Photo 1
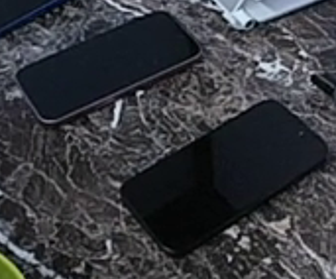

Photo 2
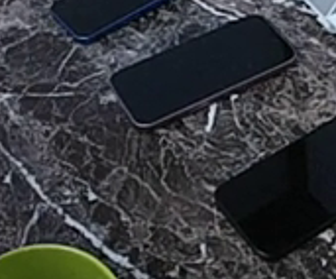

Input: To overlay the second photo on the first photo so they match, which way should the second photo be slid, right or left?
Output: Left
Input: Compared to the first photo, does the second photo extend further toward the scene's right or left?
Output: Left
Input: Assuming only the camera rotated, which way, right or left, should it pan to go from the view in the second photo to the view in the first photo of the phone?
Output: Right
